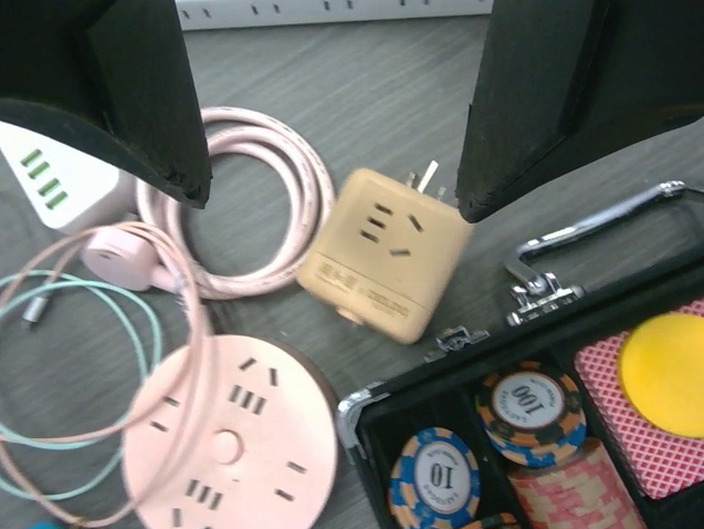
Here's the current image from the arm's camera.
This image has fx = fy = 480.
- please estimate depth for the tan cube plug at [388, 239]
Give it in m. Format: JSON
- {"result_m": 0.194}
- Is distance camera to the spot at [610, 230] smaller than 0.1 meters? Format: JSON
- {"result": false}
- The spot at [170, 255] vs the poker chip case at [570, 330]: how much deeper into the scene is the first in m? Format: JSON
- {"result_m": 0.036}
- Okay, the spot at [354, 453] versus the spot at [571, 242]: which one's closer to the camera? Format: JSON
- {"result": "spot at [354, 453]"}
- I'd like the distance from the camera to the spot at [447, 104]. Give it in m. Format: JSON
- {"result_m": 0.265}
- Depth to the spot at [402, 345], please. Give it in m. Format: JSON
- {"result_m": 0.241}
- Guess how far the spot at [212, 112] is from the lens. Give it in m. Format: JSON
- {"result_m": 0.268}
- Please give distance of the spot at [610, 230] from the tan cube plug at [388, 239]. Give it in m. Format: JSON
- {"result_m": 0.123}
